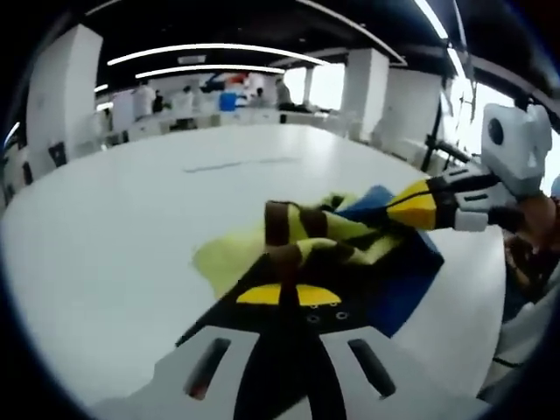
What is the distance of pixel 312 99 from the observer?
17.037 feet

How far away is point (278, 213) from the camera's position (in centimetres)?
14.3

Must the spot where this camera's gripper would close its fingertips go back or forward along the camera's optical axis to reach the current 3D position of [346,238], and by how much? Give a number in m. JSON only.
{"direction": "forward", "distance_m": 0.029}

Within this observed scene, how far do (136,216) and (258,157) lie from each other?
32.1 centimetres

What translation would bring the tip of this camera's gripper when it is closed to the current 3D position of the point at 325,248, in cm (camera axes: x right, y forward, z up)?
(3.0, 0.5, 2.0)

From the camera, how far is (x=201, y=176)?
0.344 metres

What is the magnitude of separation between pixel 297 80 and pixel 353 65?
244.9cm

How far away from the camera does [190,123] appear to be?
12.920ft

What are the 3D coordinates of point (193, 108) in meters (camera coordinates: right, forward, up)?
(-1.162, 1.878, 1.215)

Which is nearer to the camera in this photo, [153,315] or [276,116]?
[153,315]

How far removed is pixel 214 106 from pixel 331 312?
2.506 metres

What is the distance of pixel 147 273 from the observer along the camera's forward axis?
144 mm

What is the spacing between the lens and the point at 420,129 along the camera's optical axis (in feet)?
11.209

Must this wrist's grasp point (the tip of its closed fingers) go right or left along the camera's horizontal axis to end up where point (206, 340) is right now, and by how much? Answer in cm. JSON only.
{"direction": "left", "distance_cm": 2.8}

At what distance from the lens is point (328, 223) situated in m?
0.147

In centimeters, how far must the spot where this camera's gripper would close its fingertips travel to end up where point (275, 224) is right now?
4.2

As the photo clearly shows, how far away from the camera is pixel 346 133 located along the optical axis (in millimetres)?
2475

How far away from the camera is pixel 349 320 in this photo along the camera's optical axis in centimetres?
6.7

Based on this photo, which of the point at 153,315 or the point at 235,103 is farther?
the point at 235,103

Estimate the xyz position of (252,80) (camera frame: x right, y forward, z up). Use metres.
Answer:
(-1.170, 5.160, 4.220)

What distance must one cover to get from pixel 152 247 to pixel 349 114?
273.1 cm

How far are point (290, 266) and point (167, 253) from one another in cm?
14.8

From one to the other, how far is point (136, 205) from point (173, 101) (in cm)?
210.0

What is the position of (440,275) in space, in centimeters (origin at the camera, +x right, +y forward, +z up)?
(20.0, 16.9, -8.9)

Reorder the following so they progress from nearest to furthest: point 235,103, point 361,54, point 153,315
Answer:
1. point 153,315
2. point 235,103
3. point 361,54

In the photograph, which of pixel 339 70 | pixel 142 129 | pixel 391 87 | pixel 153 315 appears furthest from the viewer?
pixel 339 70
